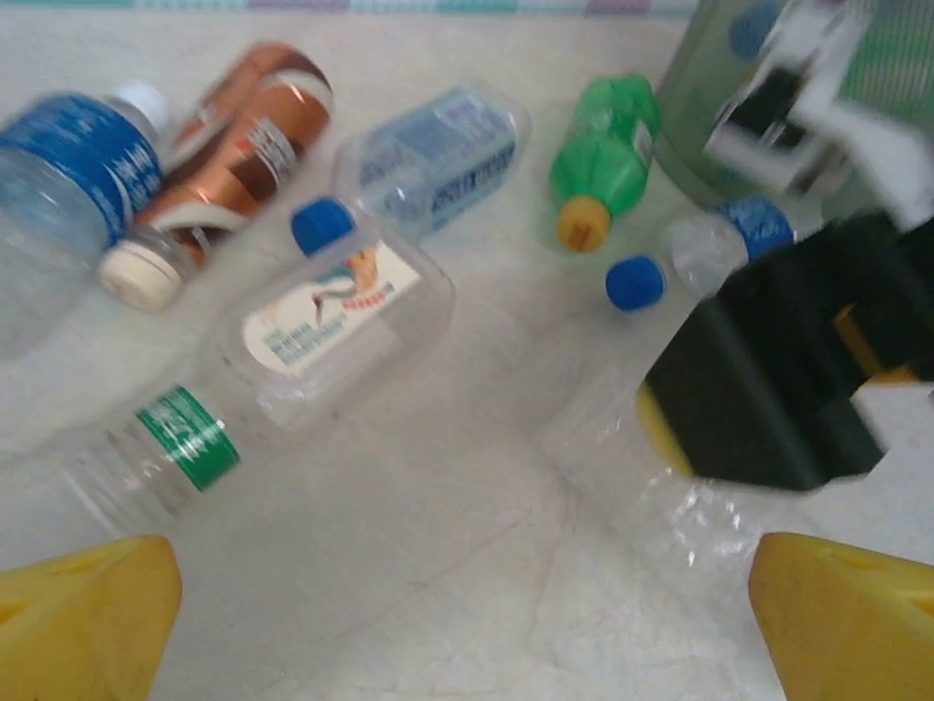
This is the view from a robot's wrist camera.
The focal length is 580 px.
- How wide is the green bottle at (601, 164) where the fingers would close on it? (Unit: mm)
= 55
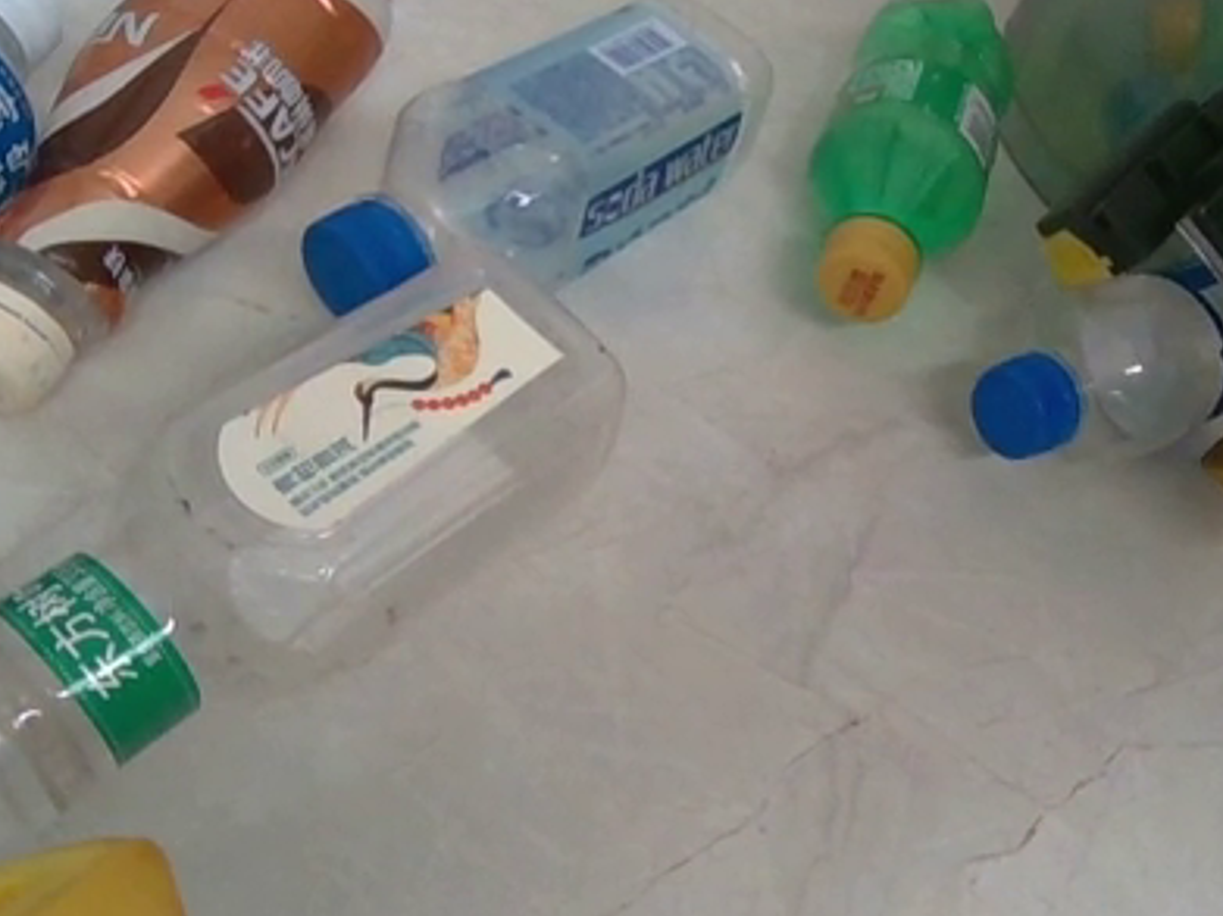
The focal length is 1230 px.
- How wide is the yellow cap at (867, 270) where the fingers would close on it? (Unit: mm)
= 29
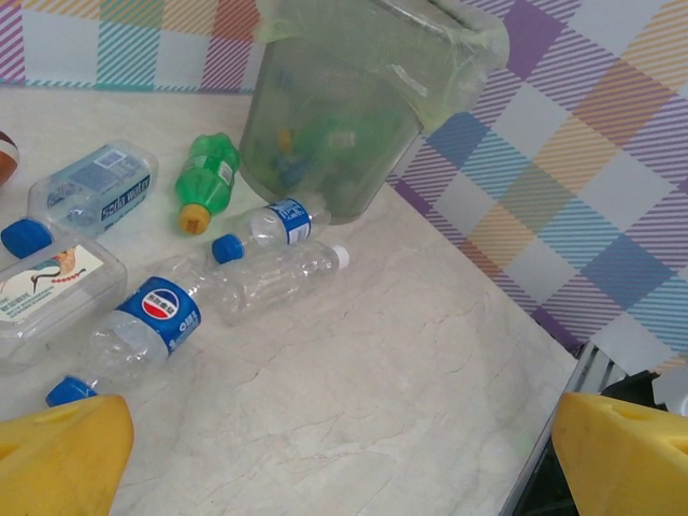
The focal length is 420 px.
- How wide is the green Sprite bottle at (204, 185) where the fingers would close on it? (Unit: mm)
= 56
